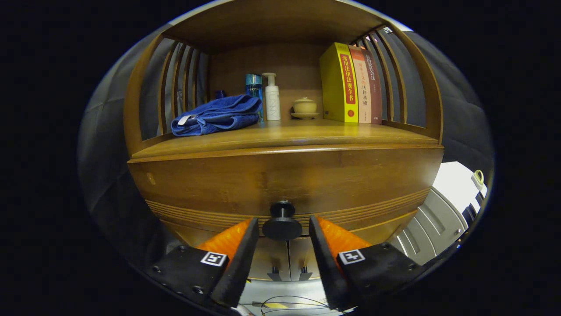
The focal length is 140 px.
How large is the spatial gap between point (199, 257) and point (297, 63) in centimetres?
59.8

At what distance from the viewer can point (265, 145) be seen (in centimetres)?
13.9

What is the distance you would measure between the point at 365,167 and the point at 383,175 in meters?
0.04

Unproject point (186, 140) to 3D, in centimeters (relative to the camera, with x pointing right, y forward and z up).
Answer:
(-15.2, 18.5, 4.1)

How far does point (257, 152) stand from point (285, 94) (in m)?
0.41

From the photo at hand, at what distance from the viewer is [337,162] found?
135mm

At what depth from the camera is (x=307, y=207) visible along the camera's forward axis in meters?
0.16

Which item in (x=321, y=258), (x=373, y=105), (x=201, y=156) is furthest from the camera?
(x=373, y=105)

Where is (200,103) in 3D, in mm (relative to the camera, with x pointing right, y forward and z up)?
(-289, 395, 240)

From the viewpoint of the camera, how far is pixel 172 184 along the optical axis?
0.15 m

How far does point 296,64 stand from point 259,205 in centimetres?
52.9

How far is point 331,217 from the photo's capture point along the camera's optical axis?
6.44 inches

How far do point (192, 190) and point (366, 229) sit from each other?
25.8 cm

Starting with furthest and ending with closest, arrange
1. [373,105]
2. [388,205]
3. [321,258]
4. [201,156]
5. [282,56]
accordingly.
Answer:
[282,56] → [373,105] → [388,205] → [201,156] → [321,258]

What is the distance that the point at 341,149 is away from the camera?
0.13m

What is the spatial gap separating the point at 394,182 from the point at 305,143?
0.14 meters

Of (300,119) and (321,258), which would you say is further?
(300,119)

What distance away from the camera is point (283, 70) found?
409 mm

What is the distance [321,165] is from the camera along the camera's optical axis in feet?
0.45

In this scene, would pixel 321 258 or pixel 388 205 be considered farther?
pixel 388 205

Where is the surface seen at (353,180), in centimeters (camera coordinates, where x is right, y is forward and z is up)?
(7.6, 14.4, -2.1)

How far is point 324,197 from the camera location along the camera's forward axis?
151mm

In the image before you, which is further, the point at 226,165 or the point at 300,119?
the point at 300,119
